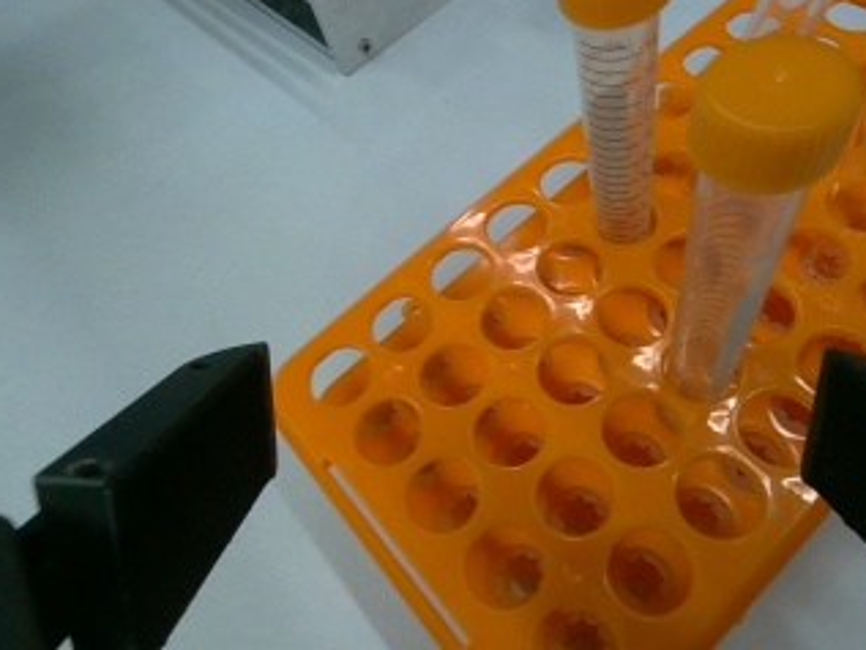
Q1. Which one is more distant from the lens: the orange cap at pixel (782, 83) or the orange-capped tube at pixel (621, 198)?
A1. orange-capped tube

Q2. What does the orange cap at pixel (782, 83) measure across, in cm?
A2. 1.9

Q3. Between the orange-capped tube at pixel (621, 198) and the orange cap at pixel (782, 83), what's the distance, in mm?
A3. 74

